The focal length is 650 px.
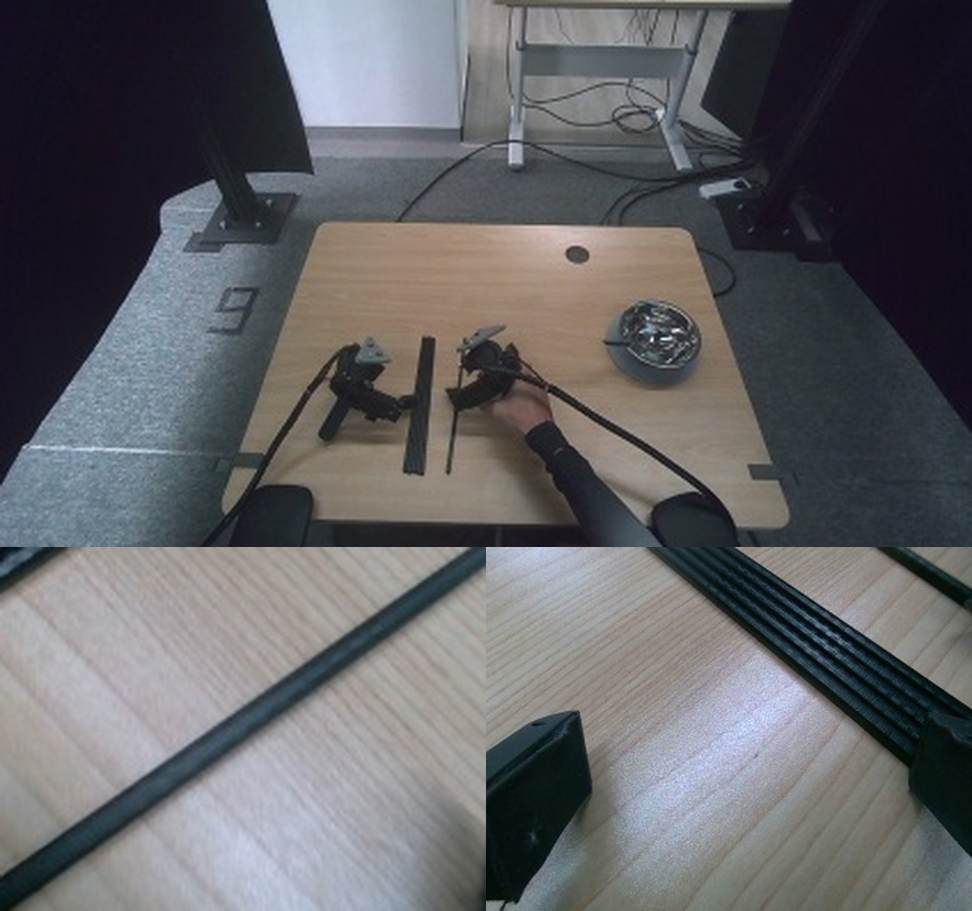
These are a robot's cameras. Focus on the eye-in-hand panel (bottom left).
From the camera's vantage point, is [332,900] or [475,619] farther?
[475,619]

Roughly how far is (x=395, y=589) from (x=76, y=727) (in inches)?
2.51

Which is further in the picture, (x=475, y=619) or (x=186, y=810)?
(x=475, y=619)

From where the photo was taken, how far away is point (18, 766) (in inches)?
4.05

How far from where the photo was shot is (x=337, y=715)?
0.372 feet

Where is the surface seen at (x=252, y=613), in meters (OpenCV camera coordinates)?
(0.001, -0.021, 0.120)

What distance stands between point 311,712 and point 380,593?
0.028 meters

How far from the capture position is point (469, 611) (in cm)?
12.5

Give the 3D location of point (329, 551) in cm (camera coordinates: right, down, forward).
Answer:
(1.6, -3.3, 12.7)

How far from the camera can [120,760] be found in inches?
4.14

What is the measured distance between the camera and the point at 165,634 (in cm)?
11.6

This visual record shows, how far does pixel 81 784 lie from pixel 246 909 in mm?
33

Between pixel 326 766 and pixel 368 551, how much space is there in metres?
0.045

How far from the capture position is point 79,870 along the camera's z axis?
97 millimetres

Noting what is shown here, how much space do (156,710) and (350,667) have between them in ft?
0.114

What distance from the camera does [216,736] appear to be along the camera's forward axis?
0.356ft

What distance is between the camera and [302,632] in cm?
11.9

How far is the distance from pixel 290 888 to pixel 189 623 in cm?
5.0

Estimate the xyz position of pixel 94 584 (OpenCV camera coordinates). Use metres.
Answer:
(-0.028, -0.027, 0.118)

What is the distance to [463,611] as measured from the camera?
0.409 ft
